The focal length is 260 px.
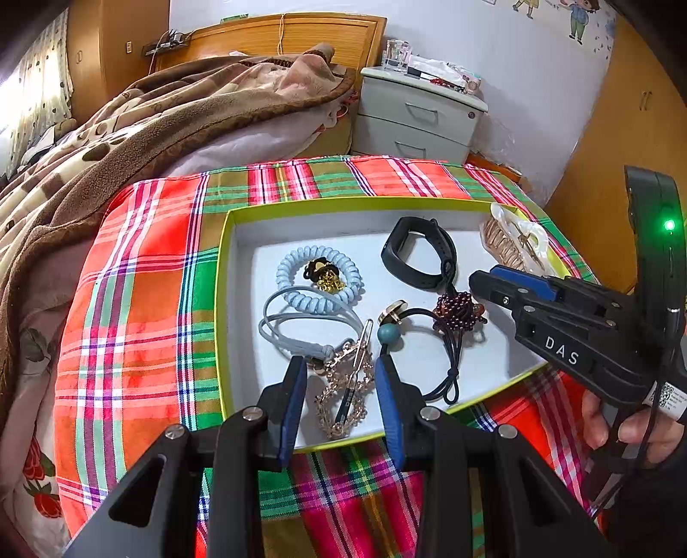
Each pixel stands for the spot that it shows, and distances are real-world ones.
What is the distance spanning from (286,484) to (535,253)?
9.85 inches

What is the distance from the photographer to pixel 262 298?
0.527ft

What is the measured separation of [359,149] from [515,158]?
2.708 feet

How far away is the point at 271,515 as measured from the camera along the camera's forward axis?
0.290 feet

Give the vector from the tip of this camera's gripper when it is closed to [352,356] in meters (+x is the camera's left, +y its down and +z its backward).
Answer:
(-0.007, -0.002, -0.008)

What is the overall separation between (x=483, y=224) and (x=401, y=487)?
230 mm

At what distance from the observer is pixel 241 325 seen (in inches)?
5.71

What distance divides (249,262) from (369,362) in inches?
4.13

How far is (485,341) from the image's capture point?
0.526 feet

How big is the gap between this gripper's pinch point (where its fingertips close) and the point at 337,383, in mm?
12

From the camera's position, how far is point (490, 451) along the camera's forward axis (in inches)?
2.42

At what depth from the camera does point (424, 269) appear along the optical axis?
7.54 inches

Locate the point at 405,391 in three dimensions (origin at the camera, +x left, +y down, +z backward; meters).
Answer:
(-0.024, 0.035, -0.091)

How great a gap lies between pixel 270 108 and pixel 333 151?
35.5 cm

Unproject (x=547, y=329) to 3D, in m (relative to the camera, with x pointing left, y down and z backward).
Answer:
(-0.094, 0.016, -0.091)

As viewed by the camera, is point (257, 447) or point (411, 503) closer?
point (257, 447)

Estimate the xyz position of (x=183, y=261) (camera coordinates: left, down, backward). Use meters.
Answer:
(0.115, -0.025, -0.170)

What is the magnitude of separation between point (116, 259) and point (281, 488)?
20.5 centimetres

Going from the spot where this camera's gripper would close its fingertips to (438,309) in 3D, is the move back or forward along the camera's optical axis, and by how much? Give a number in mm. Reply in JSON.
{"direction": "forward", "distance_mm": 23}

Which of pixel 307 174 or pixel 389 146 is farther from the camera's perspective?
pixel 389 146

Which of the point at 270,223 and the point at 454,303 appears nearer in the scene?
the point at 454,303

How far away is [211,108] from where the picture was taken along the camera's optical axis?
0.360 m

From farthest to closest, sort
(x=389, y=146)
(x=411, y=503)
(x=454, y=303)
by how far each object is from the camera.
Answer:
(x=389, y=146), (x=454, y=303), (x=411, y=503)

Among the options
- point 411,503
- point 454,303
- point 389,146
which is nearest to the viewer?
point 411,503

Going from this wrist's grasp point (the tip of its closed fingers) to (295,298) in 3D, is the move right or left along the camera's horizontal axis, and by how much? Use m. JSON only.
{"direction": "left", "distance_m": 0.026}

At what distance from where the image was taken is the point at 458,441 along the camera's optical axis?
0.063 m

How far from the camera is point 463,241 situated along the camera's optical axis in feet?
0.722
